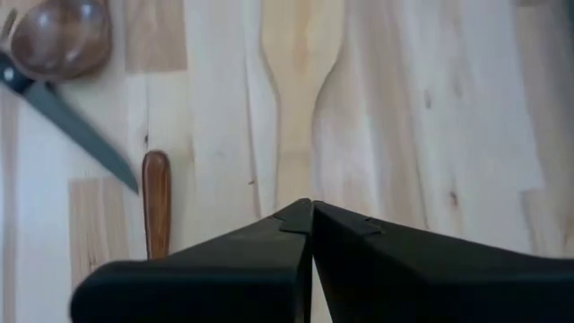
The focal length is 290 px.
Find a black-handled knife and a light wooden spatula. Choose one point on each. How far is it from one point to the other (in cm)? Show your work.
Black-handled knife: pixel (34, 90), depth ≈ 20.4 cm
Light wooden spatula: pixel (301, 28), depth ≈ 22.4 cm
Gap in the image plane ≈ 19.8 cm
Depth gap = 22.4 - 20.4 = 2.0 cm
Distance = √(gap in the image plane² + depth gap²) = √(19.8² + 2.0²) = 19.9 cm
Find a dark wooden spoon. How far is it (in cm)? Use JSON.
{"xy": [60, 45], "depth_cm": 20.1}
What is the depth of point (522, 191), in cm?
21.8
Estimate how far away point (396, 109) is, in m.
0.22
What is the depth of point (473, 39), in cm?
22.9
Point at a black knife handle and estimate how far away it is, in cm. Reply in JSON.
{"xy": [16, 81], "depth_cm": 20.0}
